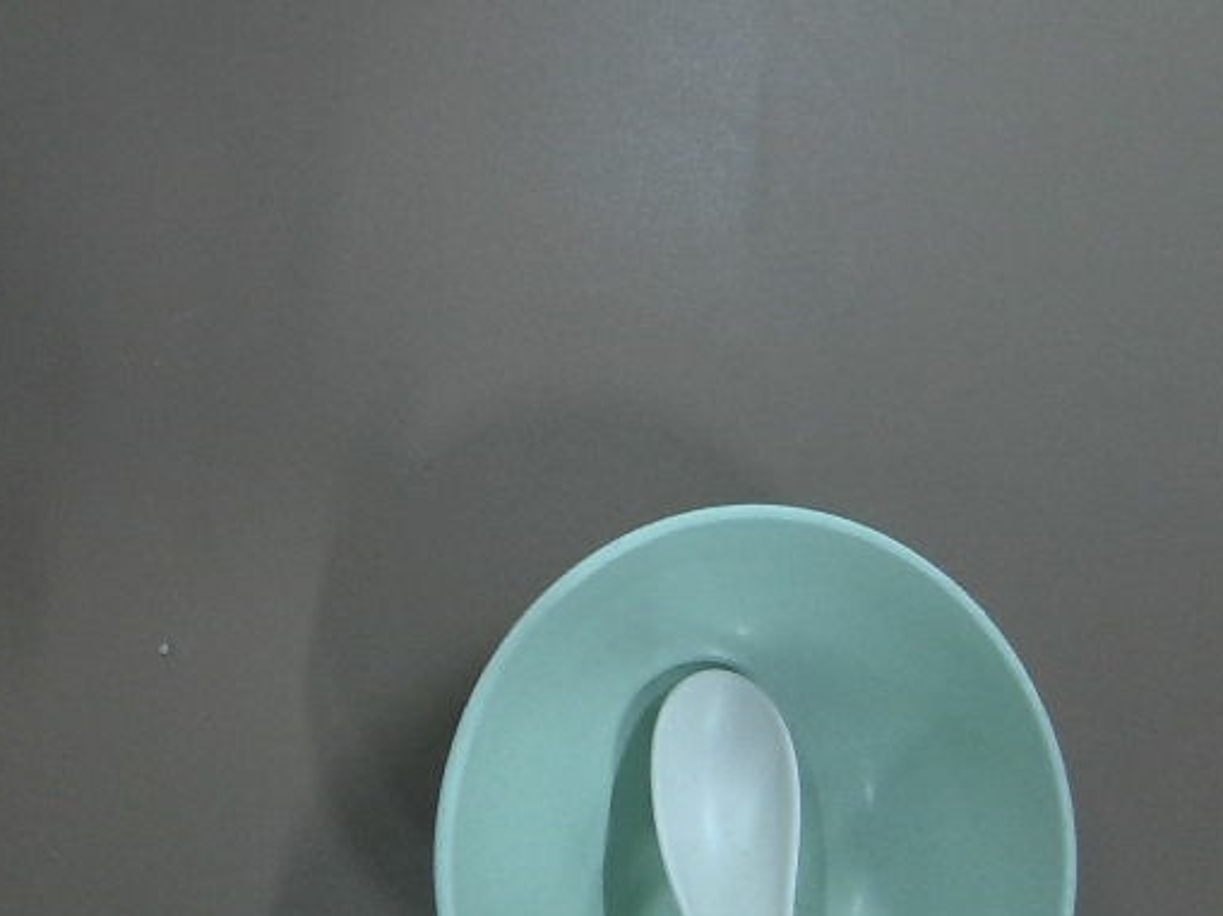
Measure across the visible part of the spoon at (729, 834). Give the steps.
Actual size ≈ 3.4 cm
Opposite edges: (657, 834), (798, 834)
Size in pixels = 798 - 657 = 141 px
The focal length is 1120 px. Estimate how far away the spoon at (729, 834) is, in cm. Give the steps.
Distance = focal length × actual size / size in pixels = 1120 × 3.4 / 141 = 27.0 cm
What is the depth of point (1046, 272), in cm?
32.2
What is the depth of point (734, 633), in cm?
26.4
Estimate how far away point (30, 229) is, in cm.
26.1
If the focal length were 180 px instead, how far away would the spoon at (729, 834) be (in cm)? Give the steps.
Distance = focal length × actual size / size in pixels = 180 × 3.4 / 141 = 4.3 cm
